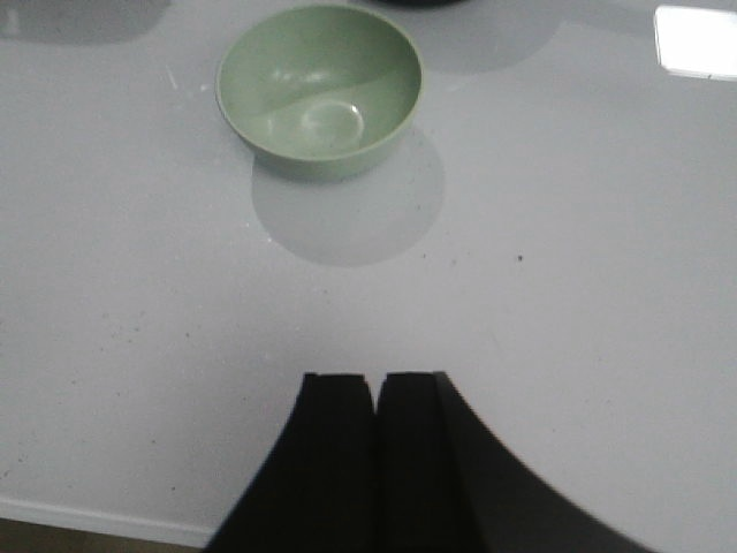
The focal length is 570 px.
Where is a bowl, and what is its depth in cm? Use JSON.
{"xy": [320, 83], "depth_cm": 44.3}
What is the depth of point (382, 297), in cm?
36.3
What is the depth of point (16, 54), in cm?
45.7
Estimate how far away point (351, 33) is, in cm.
41.3
